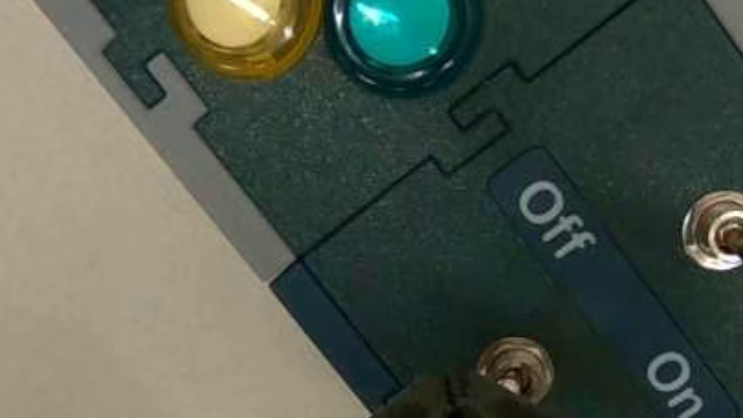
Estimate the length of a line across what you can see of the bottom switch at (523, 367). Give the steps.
True span ≈ 1.7 cm
Edges: (483, 349), (553, 381)
Span in the image = √((553 − 483)² + (381 − 349)²) = 77 px
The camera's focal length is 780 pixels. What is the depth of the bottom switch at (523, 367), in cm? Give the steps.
Distance from the camera = focal length × true span ÷ span in the image = 780 × 1.7 ÷ 77 = 17.2 cm
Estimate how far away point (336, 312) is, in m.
0.179
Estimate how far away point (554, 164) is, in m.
0.167
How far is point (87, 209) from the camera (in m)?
0.271
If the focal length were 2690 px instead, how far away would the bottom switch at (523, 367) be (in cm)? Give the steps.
Distance from the camera = focal length × true span ÷ span in the image = 2690 × 1.7 ÷ 77 = 59.4 cm
